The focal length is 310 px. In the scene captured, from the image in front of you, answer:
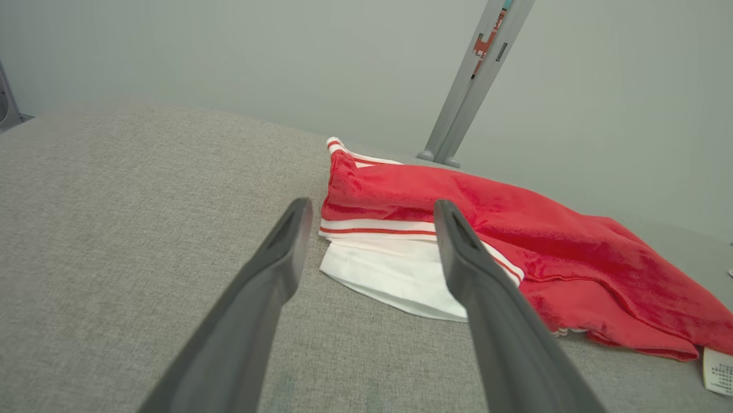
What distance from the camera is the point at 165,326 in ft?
0.55

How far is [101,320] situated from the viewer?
0.16 metres

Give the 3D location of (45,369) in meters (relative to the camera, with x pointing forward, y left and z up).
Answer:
(0.139, 0.155, -0.079)

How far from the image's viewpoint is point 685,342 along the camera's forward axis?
0.787 ft

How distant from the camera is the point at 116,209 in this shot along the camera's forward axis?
0.708 feet

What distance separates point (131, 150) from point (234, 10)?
0.42 metres

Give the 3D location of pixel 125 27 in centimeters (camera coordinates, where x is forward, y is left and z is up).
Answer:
(56.2, 47.7, 35.3)

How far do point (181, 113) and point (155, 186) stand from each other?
0.471ft

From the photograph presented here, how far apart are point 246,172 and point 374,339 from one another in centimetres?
18.6

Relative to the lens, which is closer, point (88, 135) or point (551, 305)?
point (551, 305)

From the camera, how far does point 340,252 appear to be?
217 millimetres

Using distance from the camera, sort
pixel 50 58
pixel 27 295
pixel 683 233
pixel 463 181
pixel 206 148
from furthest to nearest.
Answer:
pixel 50 58
pixel 683 233
pixel 206 148
pixel 463 181
pixel 27 295

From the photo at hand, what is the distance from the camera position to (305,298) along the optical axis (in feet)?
0.66

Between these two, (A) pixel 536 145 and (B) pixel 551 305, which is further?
(A) pixel 536 145

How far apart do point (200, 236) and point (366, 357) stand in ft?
0.46

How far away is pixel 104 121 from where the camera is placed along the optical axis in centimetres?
29.7

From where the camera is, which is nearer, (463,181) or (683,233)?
(463,181)

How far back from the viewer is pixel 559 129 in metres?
0.68

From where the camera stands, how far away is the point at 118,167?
247 mm

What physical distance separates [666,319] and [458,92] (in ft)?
1.69

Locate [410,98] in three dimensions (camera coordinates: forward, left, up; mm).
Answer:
(645, -95, 230)

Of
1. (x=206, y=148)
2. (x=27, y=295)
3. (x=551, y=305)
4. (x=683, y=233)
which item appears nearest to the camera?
(x=27, y=295)

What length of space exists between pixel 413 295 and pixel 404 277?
13 millimetres
